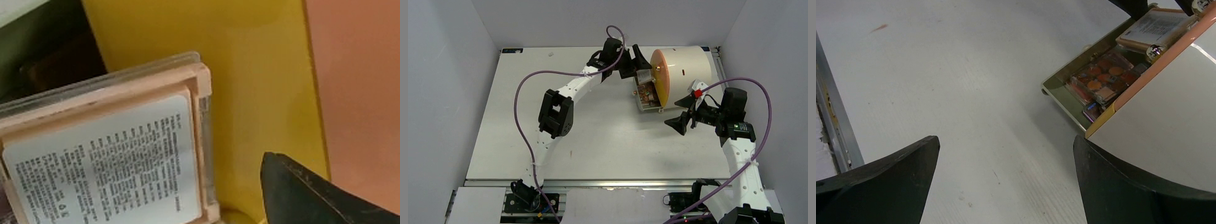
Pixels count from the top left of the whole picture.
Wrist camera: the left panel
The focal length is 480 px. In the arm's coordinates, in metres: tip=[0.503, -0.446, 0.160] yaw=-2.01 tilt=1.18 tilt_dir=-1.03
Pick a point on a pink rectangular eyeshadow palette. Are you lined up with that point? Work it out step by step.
Pink rectangular eyeshadow palette: at (112, 164)
Where the gripper would land, going straight down: (113, 160)
Offset right in the image: about 0.002 m
Offset up in the image: about -0.001 m
Image right, in the arm's axes = (cos(yaw), sin(yaw)) = (cos(-2.01), sin(-2.01)) = (-0.425, -0.905)
Image up, in the arm's axes = (-sin(yaw), cos(yaw)) = (0.905, -0.425)
Move = offset right * image right + offset up * image up = 0.002 * (-0.425, -0.905) + (-0.001) * (0.905, -0.425) = (-0.002, -0.001) m
Target = tip + move = (0.503, -0.446) + (-0.002, -0.001) = (0.501, -0.447) m
Length of the move = sqrt((-0.002)^2 + (-0.001)^2) = 0.002 m
Lined up (within 0.02 m)? 0.002 < 0.02, so yes
